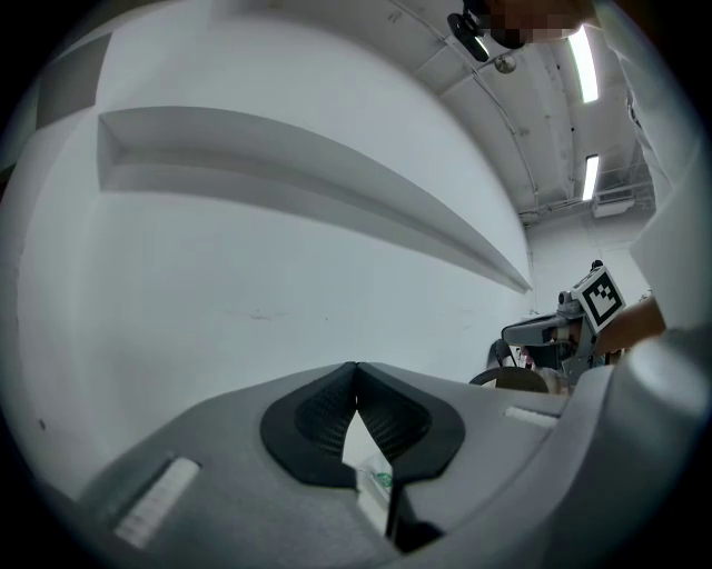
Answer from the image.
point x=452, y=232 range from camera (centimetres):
83.7
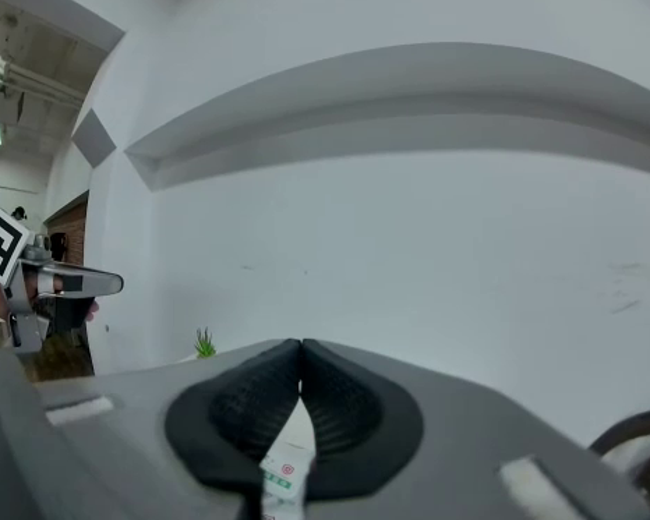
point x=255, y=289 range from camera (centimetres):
57.0
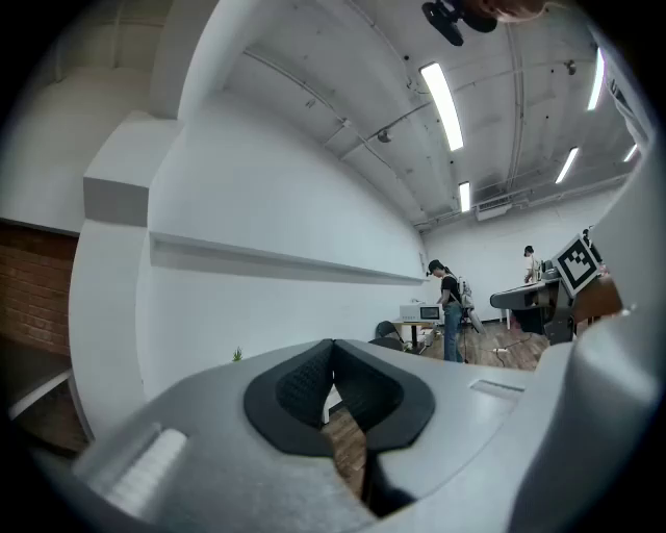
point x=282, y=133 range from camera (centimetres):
134.1
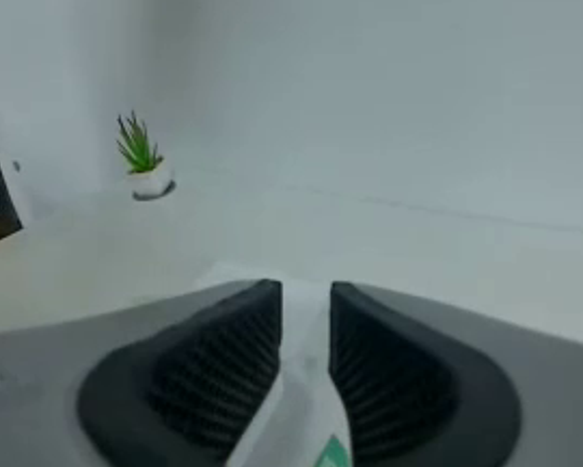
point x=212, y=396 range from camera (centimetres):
9.2
